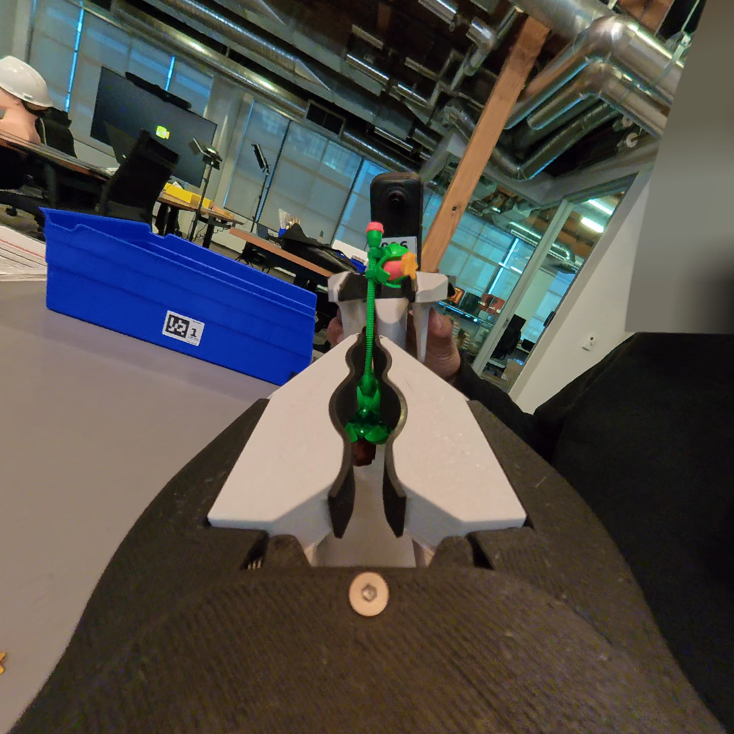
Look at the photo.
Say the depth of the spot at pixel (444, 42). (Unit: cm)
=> About 327.4 centimeters.
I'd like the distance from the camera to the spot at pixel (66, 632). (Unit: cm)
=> About 13.6 centimeters.
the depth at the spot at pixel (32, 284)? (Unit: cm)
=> Its depth is about 40.9 centimeters.
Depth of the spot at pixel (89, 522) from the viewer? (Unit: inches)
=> 7.1 inches.
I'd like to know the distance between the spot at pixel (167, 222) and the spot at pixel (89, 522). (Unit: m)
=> Just about 4.396 meters.
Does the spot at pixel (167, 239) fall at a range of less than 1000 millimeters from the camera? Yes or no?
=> Yes.
